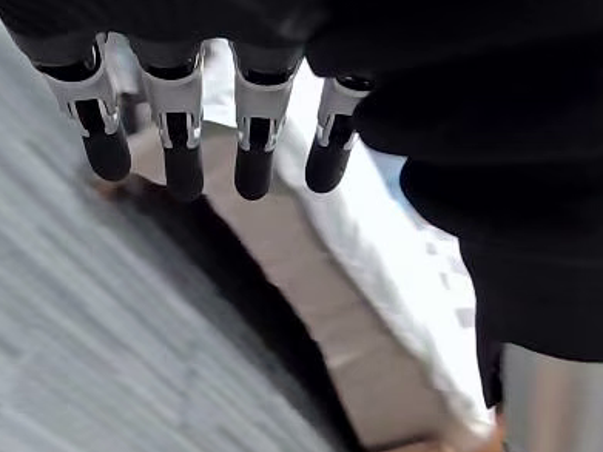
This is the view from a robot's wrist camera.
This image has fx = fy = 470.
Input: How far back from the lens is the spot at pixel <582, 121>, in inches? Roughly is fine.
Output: I'd estimate 3 in.
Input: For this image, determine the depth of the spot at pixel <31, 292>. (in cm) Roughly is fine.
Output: The camera is 71 cm from the spot at pixel <31, 292>.
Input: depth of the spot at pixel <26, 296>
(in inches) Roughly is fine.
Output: About 28 in from the camera.
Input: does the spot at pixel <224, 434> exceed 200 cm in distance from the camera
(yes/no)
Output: no
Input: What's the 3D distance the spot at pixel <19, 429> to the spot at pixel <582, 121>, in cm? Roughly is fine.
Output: 76 cm or so.
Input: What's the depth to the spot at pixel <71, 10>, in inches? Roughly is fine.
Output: About 3 in from the camera.
